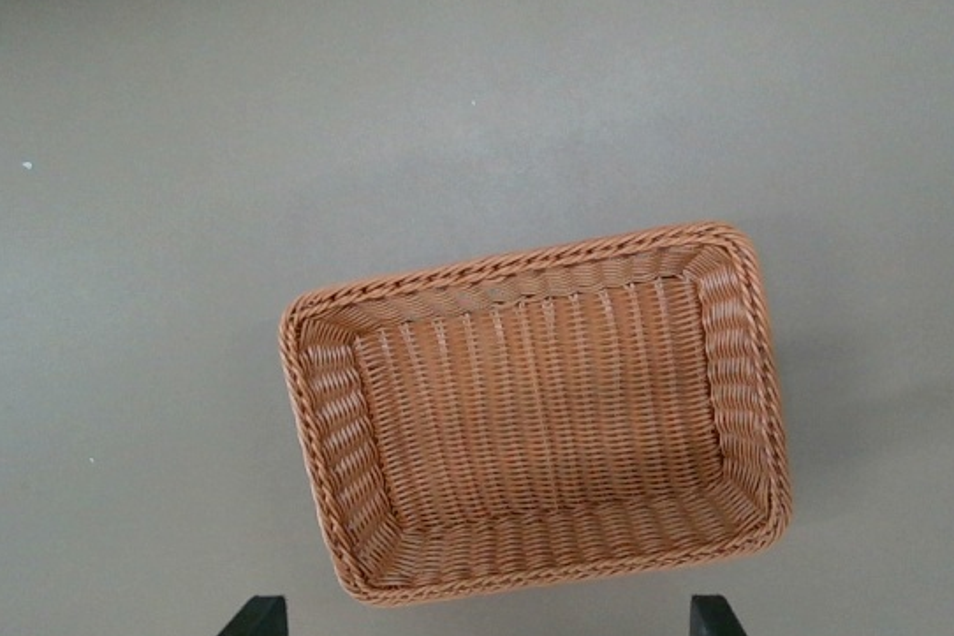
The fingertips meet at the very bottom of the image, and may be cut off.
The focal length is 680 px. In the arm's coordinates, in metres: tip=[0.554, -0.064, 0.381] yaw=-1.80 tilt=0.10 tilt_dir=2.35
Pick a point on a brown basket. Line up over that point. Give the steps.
Brown basket: at (550, 414)
Spot straight below the gripper: (547, 347)
Gap right in the image ≈ 0.001 m
Gap up in the image ≈ -0.054 m
Image right, in the arm's axes = (cos(yaw), sin(yaw)) = (cos(-1.80), sin(-1.80)) = (-0.227, -0.974)
Image up, in the arm's axes = (-sin(yaw), cos(yaw)) = (0.974, -0.227)
Move = gap right · image right + gap up · image up = 0.001 · (-0.227, -0.974) + (-0.054) · (0.974, -0.227) = (-0.053, 0.011) m
Target = tip + move = (0.554, -0.064) + (-0.053, 0.011) = (0.501, -0.053) m
Distance to move = √((-0.053)² + 0.011²) = 0.054 m
Lined up already (within 0.02 m)? 0.054 ≥ 0.02, so no
